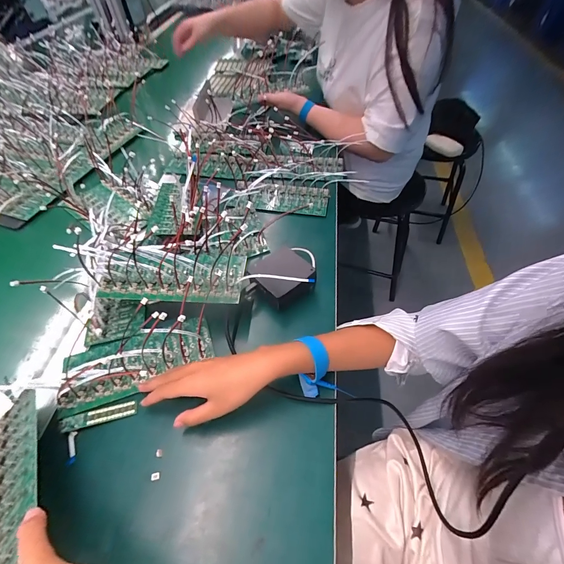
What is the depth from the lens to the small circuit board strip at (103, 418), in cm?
37.4
